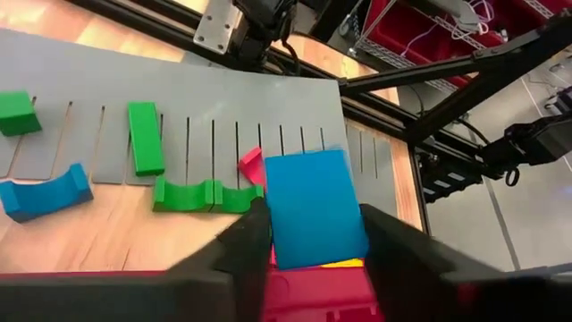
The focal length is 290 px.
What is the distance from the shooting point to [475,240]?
188.5 cm

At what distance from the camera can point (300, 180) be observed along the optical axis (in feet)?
0.330

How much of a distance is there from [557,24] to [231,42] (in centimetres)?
44.6

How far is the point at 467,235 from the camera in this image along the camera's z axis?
187.3 centimetres

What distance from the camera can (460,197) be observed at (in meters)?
2.027

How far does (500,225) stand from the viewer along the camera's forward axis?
2.080 meters

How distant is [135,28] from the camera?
1.371ft

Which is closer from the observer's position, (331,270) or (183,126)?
(331,270)

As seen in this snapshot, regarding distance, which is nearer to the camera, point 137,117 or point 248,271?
point 248,271

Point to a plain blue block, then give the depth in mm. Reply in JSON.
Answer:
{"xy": [315, 207], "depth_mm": 97}

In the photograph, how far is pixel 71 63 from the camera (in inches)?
13.77

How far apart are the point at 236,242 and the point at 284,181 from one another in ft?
0.113

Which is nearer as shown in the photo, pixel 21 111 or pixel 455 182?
pixel 21 111

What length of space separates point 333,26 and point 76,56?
0.934m

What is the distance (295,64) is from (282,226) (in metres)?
0.447

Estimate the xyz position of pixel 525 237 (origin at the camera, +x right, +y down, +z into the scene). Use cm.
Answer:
(179.3, 55.7, 216.1)

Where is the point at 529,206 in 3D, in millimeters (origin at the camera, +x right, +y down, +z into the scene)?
(2020, 355, 2397)

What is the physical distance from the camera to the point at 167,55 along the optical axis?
42.2 centimetres
